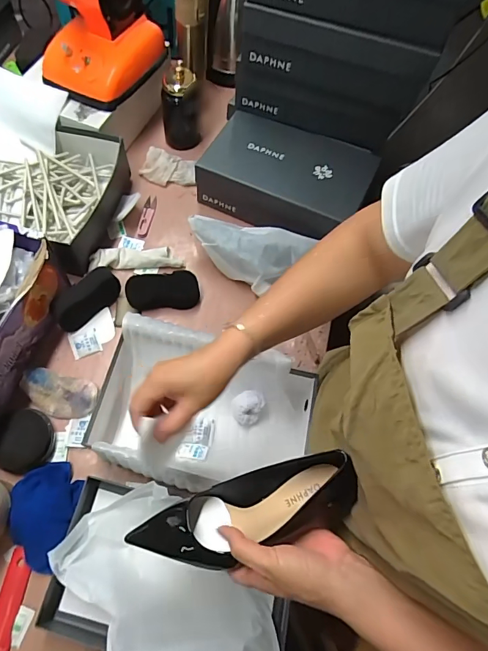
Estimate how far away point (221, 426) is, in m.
0.539
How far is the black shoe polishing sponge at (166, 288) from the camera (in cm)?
71.6
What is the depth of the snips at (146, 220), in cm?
80.5
